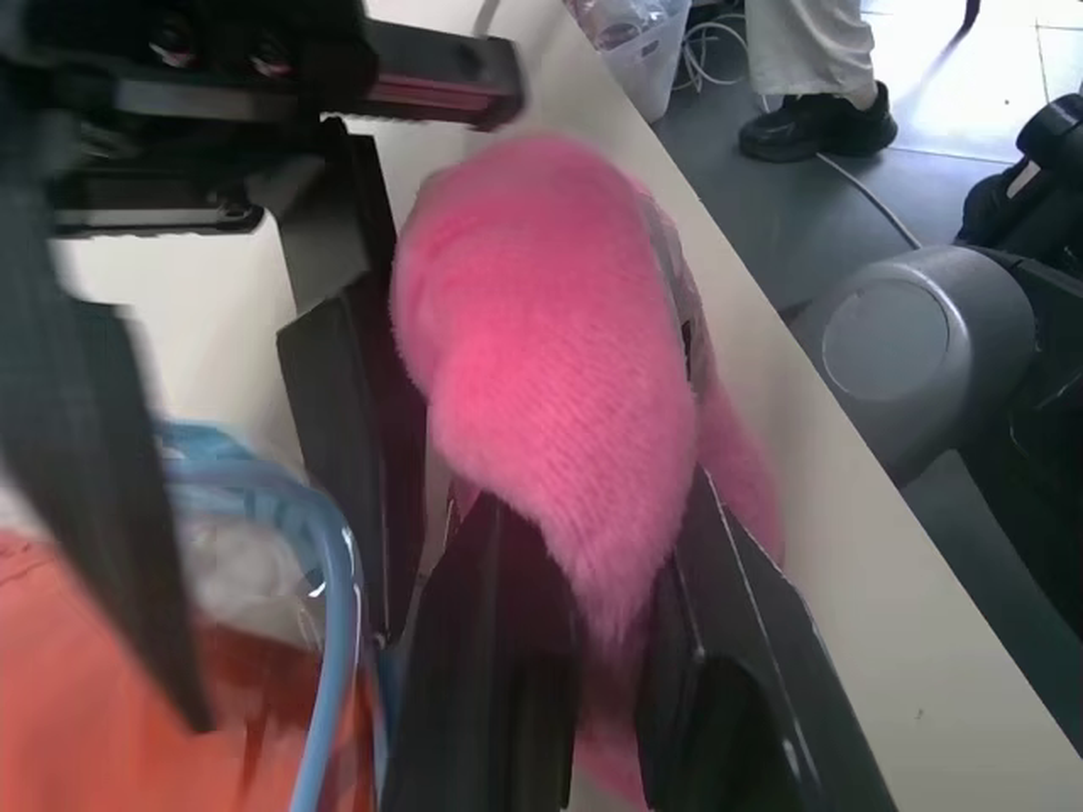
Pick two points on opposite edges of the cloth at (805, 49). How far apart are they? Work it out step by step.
Actual size ≈ 17.1 cm
Edge pixels: (750, 49), (870, 49)
Size in the image = 870 - 750 = 120 px
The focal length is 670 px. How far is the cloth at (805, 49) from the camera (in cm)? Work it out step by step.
Distance = focal length × actual size / size in the image = 670 × 17.1 / 120 = 95.5 cm
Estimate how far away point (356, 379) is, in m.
0.108
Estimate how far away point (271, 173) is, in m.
0.111
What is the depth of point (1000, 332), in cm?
27.3
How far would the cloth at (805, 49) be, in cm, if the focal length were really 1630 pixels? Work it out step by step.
Distance = focal length × actual size / size in the image = 1630 × 17.1 / 120 = 232.3 cm
